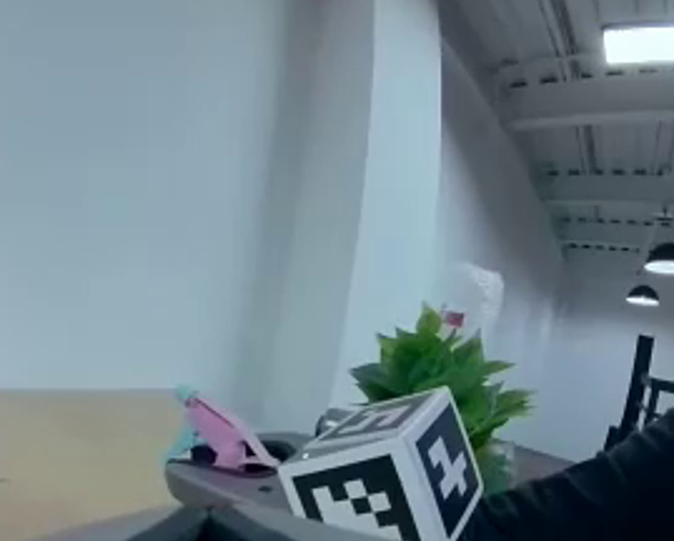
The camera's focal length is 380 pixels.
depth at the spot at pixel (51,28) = 574 millimeters
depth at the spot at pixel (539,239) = 4332 millimeters
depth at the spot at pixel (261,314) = 1102 millimeters
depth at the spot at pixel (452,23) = 2542 millimeters
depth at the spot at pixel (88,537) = 64 millimeters
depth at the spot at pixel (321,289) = 1125 millimeters
